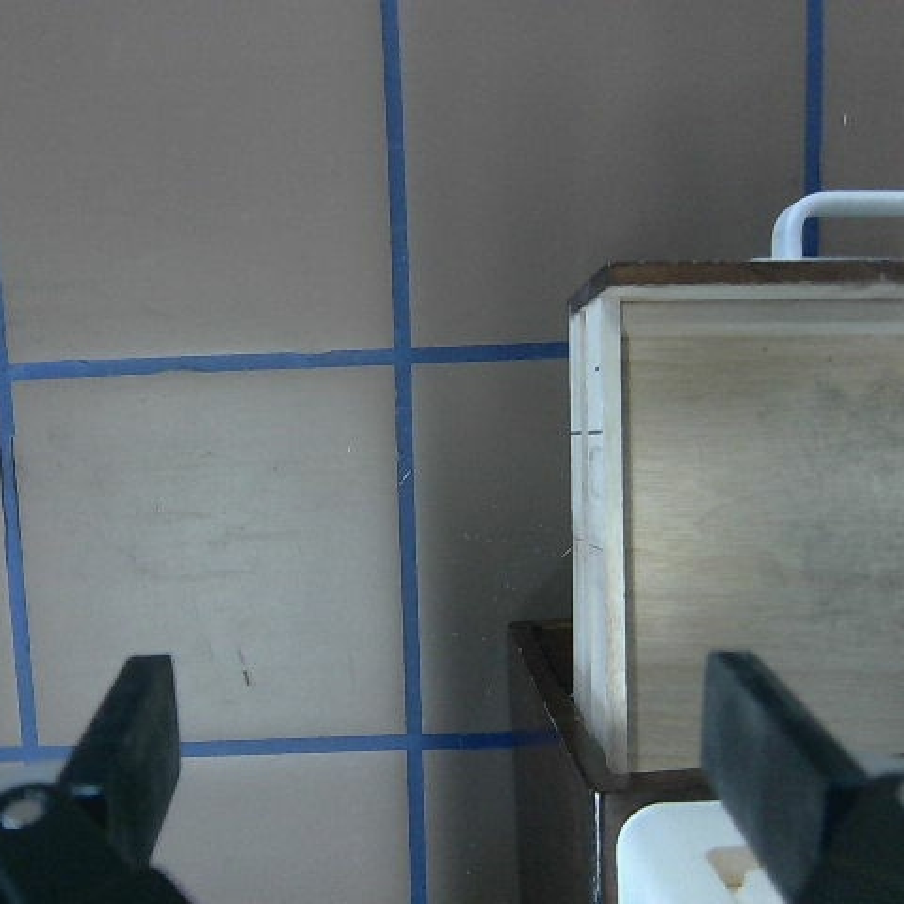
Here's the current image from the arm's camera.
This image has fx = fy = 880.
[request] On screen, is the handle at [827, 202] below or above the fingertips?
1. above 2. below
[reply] 1
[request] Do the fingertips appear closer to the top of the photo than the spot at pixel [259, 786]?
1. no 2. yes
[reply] 2
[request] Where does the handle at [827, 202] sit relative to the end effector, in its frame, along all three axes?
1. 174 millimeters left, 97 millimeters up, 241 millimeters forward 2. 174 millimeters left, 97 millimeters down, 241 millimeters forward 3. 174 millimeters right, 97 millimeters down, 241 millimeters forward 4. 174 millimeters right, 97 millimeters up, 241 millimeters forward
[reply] 4
